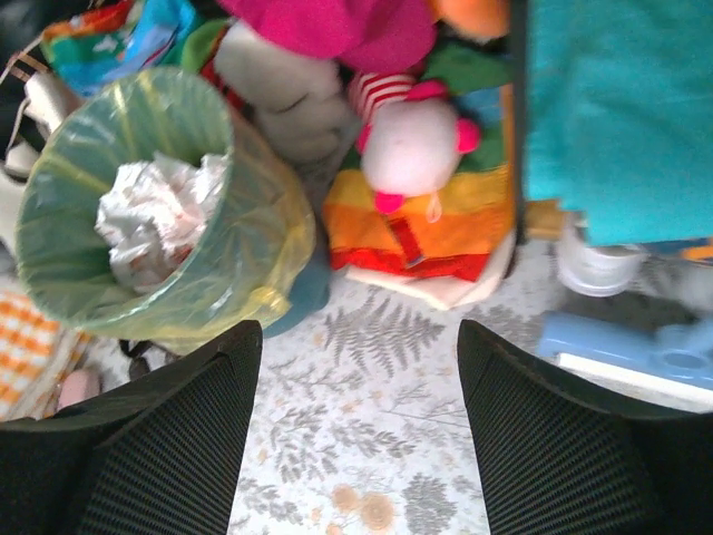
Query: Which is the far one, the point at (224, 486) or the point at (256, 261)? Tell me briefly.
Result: The point at (256, 261) is further away.
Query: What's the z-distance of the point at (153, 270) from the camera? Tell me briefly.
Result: I'd say 448mm.
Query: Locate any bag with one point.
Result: (251, 212)
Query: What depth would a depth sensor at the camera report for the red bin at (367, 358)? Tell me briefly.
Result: This image doesn't seem to have a red bin in it.
